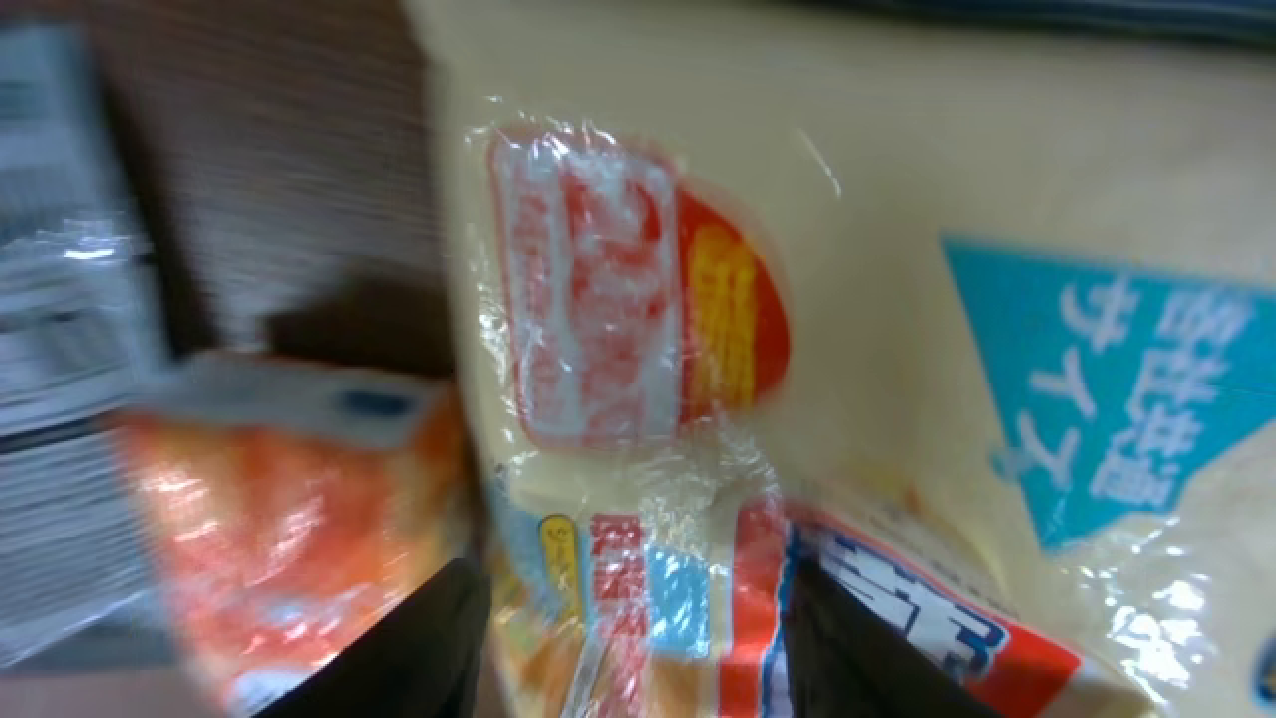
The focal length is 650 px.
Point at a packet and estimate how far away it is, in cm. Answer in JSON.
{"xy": [294, 457], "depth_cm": 9.9}
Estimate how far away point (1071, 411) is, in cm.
9.8
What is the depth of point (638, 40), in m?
0.091
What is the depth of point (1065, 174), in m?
0.087
